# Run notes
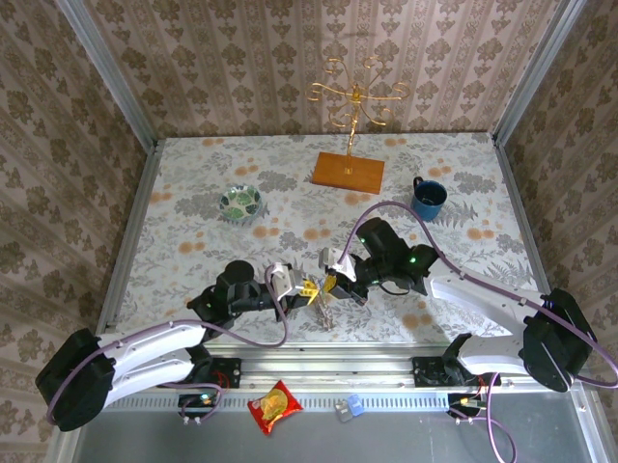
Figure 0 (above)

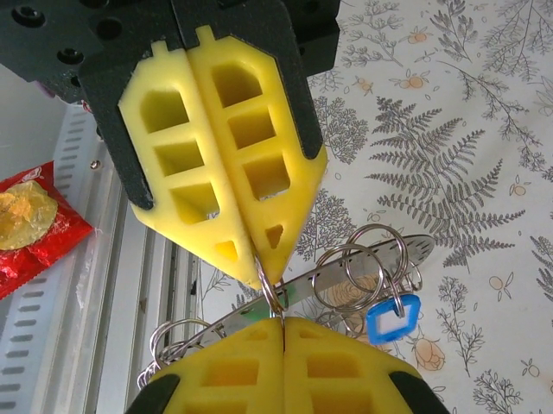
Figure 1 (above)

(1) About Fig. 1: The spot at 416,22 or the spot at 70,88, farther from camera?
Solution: The spot at 416,22.
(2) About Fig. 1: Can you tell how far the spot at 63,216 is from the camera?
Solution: ~27.0 centimetres.
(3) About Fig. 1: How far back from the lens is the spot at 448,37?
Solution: ~31.5 centimetres.
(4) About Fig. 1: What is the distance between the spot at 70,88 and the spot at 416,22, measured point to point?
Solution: ~33.5 centimetres.
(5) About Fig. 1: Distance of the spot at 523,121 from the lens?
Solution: ~26.5 centimetres.
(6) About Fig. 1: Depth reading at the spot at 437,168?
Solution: ~25.9 centimetres.
